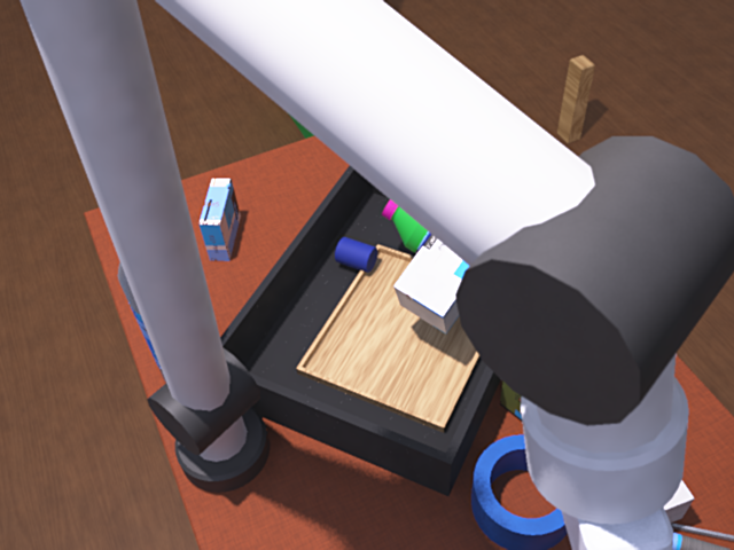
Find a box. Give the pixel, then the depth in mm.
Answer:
(220,220), 1010 mm

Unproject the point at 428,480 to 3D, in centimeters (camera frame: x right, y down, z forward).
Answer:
(6.5, 21.9, 81.4)

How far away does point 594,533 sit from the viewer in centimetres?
33.2

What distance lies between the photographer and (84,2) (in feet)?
1.293

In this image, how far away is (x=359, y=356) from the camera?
937 mm

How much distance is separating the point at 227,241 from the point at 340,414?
1.136ft

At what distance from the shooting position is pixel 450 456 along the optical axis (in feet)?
2.522

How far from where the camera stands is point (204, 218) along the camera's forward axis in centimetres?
101.3

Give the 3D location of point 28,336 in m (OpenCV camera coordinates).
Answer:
(-0.828, 0.150, 1.900)

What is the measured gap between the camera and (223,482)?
0.817 m

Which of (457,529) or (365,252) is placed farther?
(365,252)

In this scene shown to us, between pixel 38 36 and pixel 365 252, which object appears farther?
pixel 365 252

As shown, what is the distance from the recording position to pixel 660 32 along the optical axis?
2634 mm

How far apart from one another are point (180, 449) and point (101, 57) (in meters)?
0.519

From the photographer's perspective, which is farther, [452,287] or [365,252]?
[365,252]

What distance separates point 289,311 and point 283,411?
173 mm

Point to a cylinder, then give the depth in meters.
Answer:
[356, 254], 1.005 meters

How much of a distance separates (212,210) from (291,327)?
0.193 m

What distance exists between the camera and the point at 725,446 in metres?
0.841
